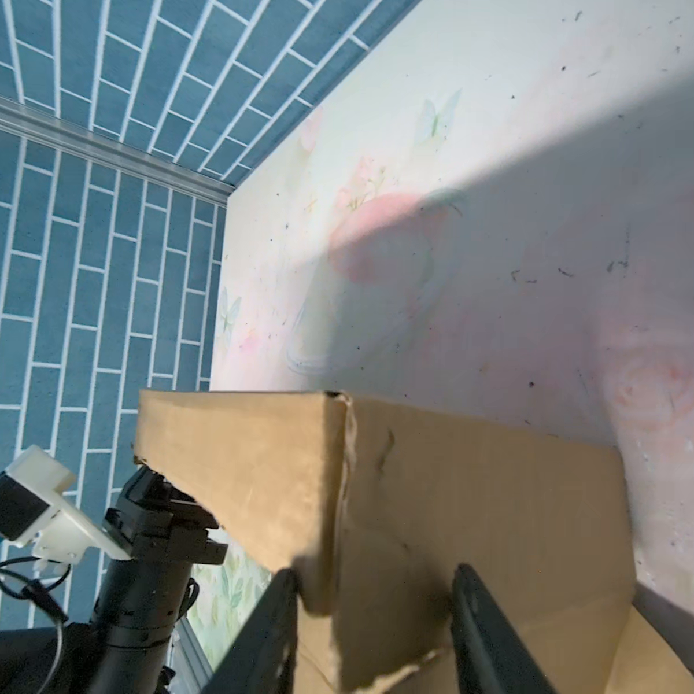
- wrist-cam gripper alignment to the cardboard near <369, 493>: right by 1 millimeter, up by 27 millimeters
